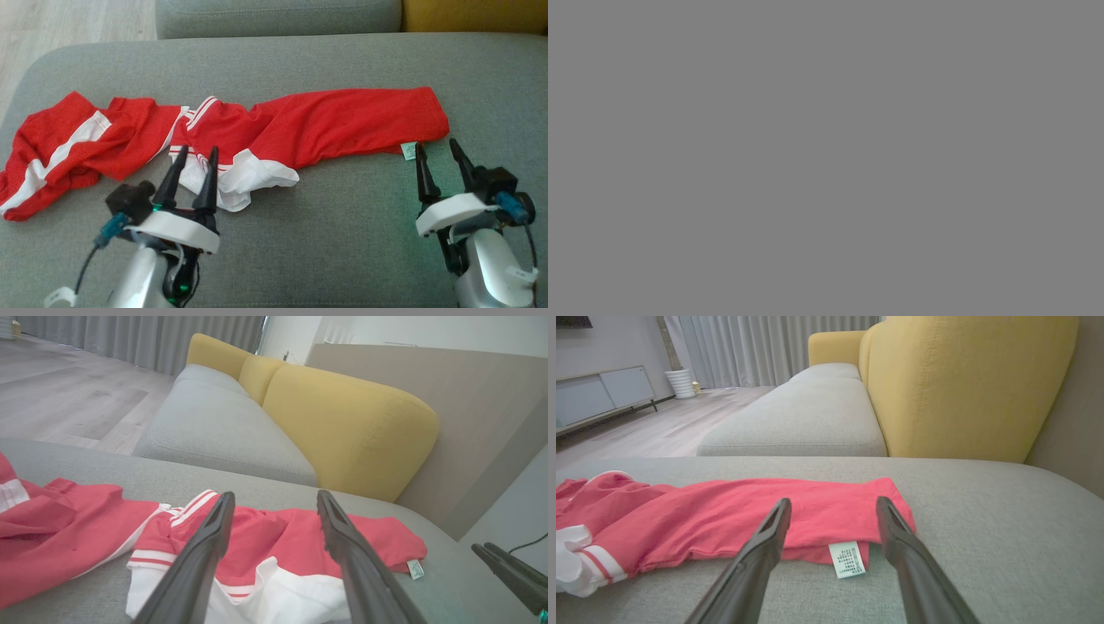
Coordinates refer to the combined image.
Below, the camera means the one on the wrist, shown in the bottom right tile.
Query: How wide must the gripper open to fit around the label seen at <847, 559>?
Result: Approx. 2.5 cm
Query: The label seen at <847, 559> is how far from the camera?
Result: Approx. 18.6 cm
